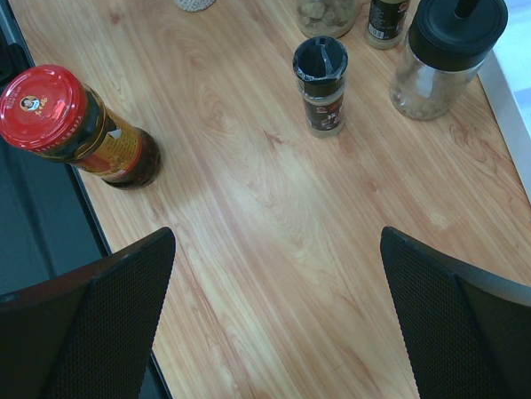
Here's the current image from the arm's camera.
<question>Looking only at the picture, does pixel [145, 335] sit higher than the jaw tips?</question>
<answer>No.</answer>
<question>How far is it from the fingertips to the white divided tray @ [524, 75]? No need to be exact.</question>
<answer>Around 13 in, I'd say.</answer>
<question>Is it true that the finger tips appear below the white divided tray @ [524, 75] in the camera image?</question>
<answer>Yes.</answer>
